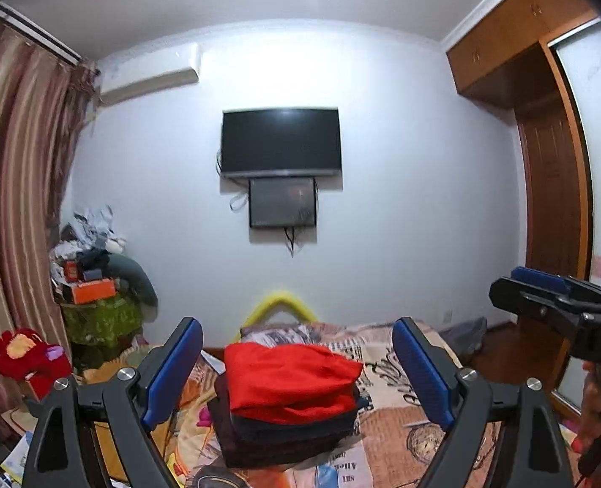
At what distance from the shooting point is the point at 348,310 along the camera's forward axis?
166.0cm

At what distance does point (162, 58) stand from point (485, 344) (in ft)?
10.654

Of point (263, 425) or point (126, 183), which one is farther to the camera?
point (126, 183)

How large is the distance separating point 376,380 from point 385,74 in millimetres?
1899

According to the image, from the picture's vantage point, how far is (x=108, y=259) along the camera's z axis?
1.214 metres

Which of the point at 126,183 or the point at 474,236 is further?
the point at 474,236

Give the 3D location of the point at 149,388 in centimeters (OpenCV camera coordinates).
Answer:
(-5.0, 4.8, 6.6)

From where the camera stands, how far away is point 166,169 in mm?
1496

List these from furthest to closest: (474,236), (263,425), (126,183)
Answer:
(474,236) → (126,183) → (263,425)

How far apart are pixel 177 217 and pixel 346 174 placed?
3.658 feet

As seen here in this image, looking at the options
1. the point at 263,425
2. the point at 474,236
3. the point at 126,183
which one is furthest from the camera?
the point at 474,236

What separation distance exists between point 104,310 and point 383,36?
8.924 feet

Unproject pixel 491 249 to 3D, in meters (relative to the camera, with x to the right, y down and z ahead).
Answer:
(1.554, 0.036, 1.694)

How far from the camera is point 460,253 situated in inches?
66.03

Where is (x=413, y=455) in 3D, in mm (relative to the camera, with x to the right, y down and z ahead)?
(227, 415, 345)

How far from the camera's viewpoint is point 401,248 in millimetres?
1643

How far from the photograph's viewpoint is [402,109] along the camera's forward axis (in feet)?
5.105

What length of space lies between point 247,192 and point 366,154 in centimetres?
79.9

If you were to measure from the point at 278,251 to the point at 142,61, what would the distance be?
1722 millimetres

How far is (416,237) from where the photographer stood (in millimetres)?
1643

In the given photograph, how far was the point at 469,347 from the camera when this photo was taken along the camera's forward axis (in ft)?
4.471

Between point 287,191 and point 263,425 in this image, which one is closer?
point 263,425

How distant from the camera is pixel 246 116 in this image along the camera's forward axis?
4.710ft
